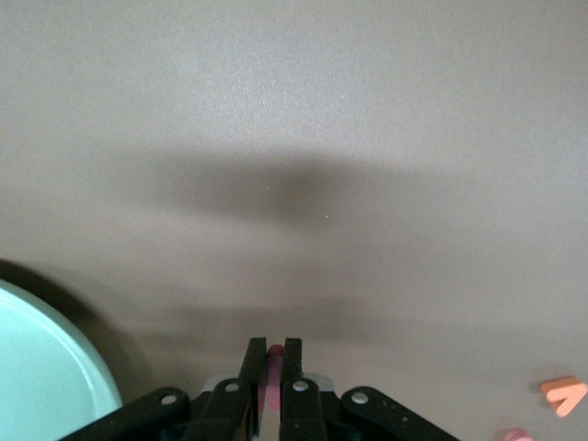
Q: Range to the spot at pixel (252,419)?
a. 43cm b. 23cm c. 12cm
A: c.
Q: Find the depth of the green plate at (41,367).
a. 20cm b. 11cm c. 3cm d. 6cm
A: a.
Q: Relative to the spot at pixel (573,16), how far back does the spot at pixel (542,255) sit?
a. 5cm b. 3cm c. 2cm d. 10cm
A: b.
Q: The spot at pixel (322,82) vs the spot at pixel (449,405), which is nearer the lens?
a. the spot at pixel (449,405) b. the spot at pixel (322,82)
A: b.
Q: How far does the camera sit from the spot at pixel (141,60)?
a. 17cm b. 5cm c. 9cm
A: a.
Q: how far away is the spot at pixel (449,405) from the green plate at (41,367)
a. 9cm b. 41cm c. 25cm d. 15cm
A: c.
